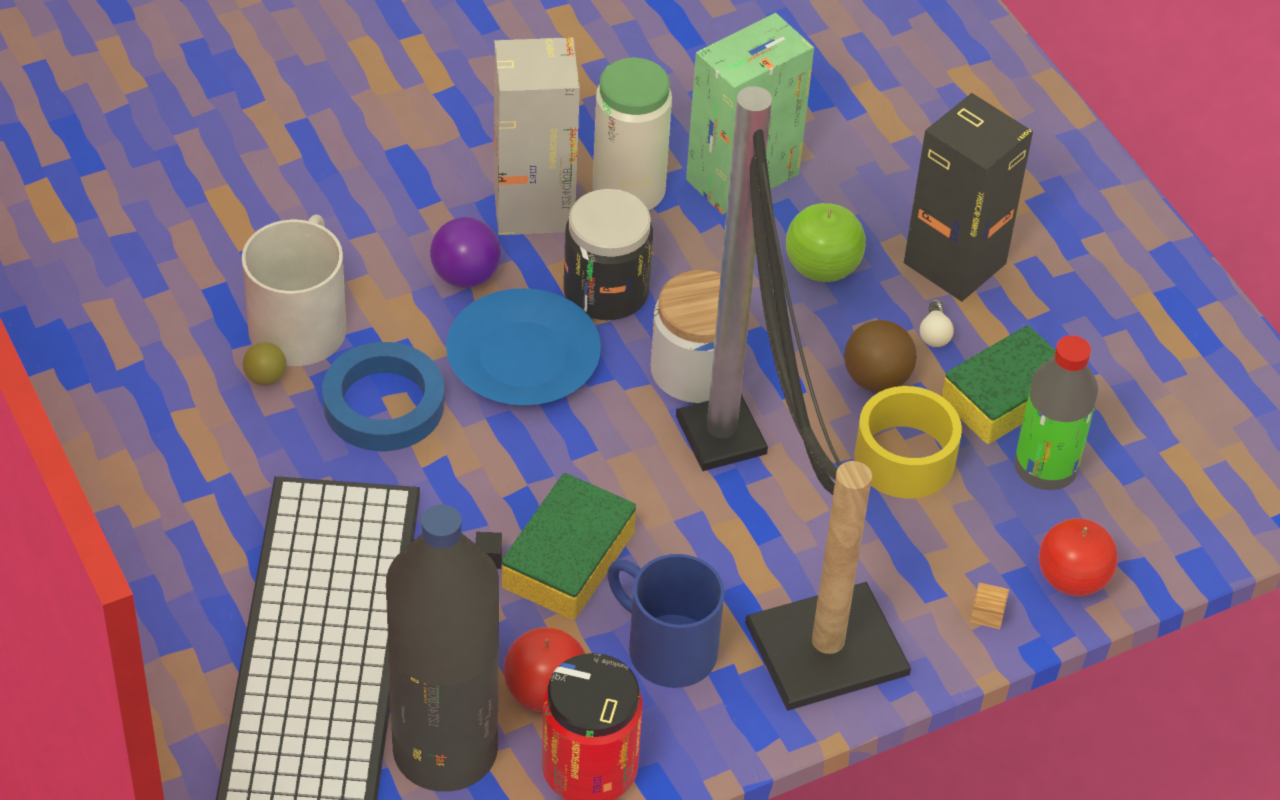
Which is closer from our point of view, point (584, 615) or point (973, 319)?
point (584, 615)

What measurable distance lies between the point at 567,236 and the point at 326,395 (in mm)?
268

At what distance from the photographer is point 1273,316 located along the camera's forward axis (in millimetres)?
3762

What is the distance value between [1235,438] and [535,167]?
27.43 inches

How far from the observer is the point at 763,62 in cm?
275.8

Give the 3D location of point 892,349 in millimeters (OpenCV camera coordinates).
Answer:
(230, -46, 2683)

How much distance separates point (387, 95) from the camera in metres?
2.95

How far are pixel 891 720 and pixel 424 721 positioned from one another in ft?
1.35

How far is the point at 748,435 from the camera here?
8.766 feet

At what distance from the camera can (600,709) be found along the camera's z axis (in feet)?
7.72

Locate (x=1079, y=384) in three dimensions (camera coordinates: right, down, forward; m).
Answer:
(0.383, -0.014, 2.570)

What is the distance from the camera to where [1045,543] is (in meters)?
2.57

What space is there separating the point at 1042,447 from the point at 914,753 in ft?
2.55

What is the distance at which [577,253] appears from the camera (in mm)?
2713

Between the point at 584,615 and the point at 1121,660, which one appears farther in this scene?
the point at 1121,660

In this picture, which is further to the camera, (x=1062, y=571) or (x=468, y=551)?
(x=1062, y=571)

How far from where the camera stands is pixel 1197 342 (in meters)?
2.79
